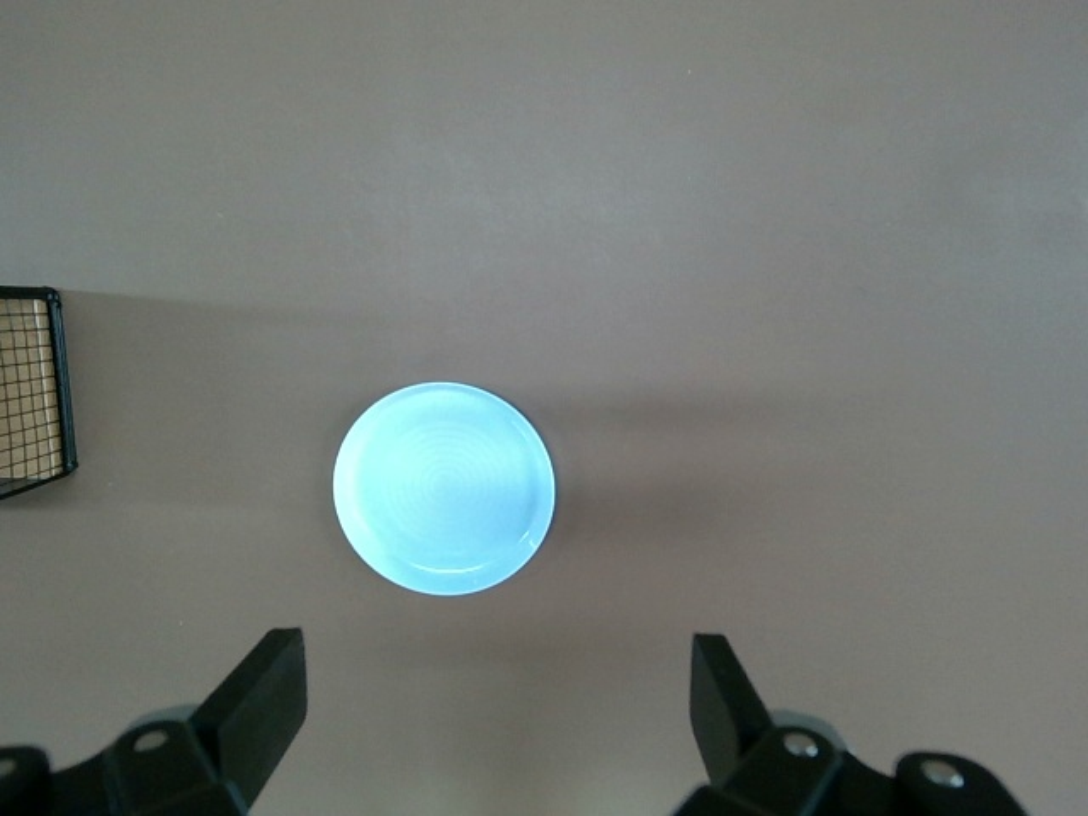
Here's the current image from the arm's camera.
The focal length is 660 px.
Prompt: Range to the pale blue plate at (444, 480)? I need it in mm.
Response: 564 millimeters

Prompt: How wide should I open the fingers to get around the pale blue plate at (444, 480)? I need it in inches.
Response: 7.4 inches

